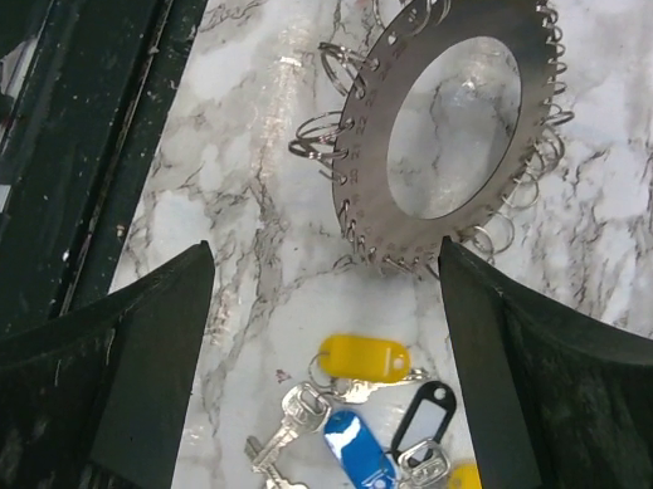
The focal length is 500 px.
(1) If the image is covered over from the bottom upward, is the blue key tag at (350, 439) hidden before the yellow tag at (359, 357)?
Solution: Yes
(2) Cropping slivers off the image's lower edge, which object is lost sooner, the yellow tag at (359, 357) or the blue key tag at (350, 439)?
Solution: The blue key tag
